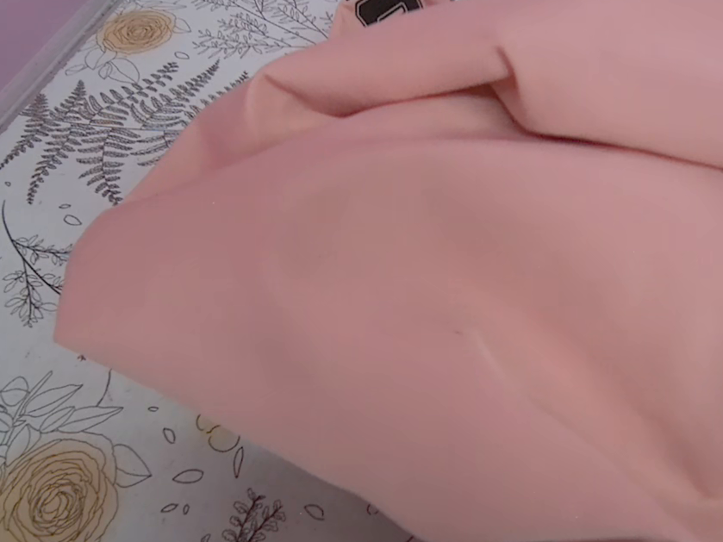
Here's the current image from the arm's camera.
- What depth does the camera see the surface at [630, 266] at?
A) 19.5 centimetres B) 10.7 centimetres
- B) 10.7 centimetres
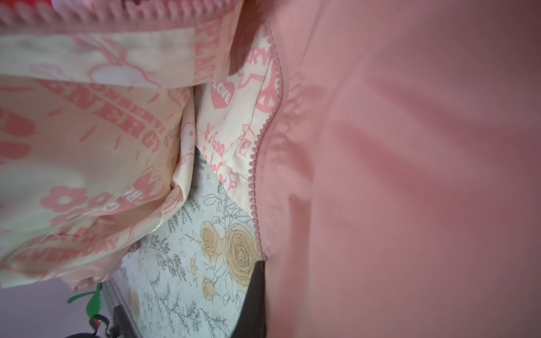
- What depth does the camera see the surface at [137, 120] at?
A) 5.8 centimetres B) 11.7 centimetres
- B) 11.7 centimetres
